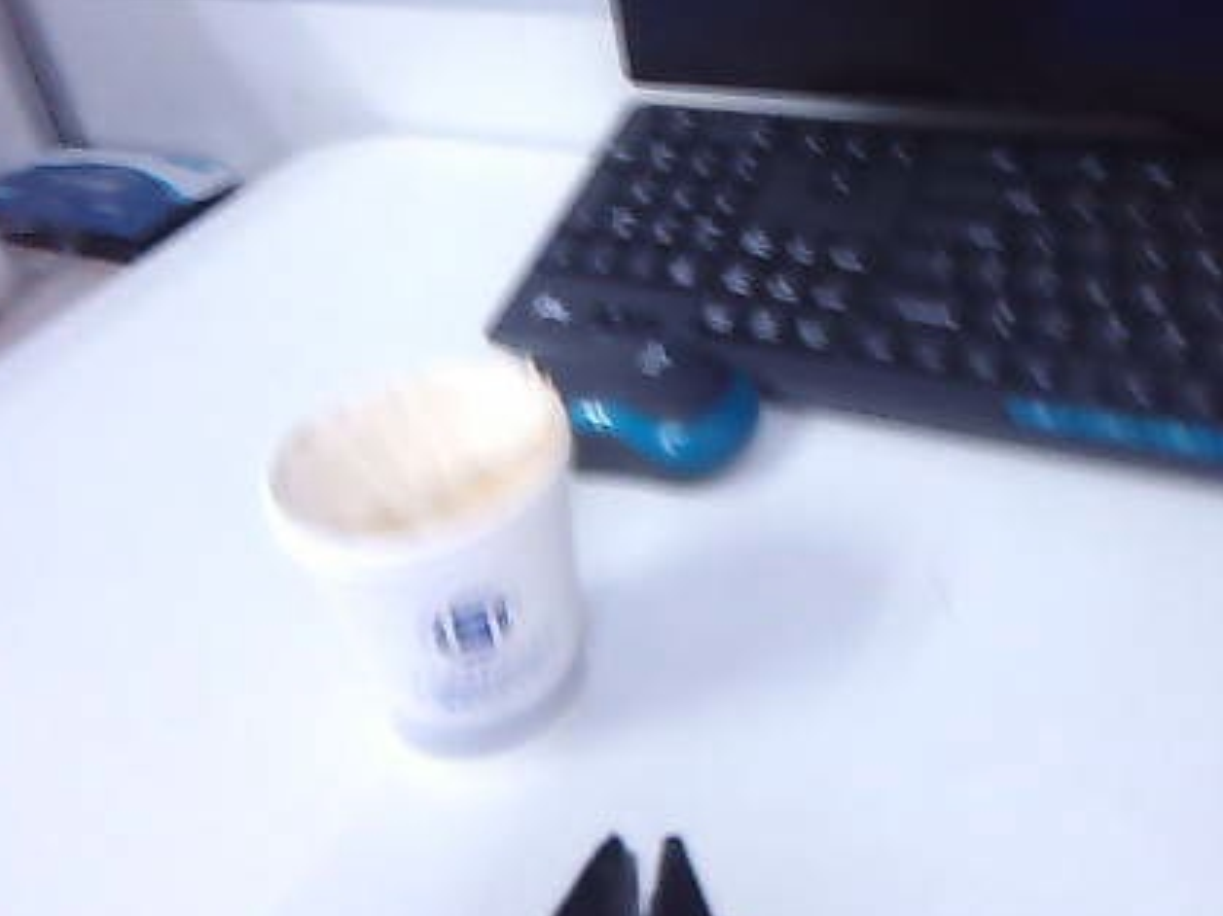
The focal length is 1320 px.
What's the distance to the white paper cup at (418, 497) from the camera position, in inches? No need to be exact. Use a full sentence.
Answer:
Relative to the camera, the white paper cup at (418, 497) sits at a depth of 13 in.
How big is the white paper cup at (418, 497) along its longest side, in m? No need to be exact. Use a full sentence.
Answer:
At full length, the white paper cup at (418, 497) measures close to 0.10 m.
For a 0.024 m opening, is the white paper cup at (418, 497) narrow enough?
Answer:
No.
